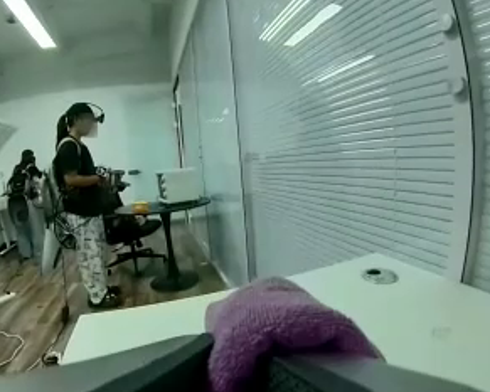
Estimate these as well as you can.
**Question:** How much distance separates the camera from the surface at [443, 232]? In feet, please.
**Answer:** Looks like 1.3 ft.

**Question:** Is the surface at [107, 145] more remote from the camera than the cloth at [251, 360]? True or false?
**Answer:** true

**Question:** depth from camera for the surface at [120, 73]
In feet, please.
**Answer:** Approximately 12.3 ft.

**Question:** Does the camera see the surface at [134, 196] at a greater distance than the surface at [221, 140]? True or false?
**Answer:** true

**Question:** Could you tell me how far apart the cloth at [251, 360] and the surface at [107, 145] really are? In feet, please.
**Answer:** approx 14.5 ft

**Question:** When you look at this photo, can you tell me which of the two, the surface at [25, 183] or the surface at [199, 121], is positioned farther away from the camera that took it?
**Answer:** The more distant is the surface at [25, 183].

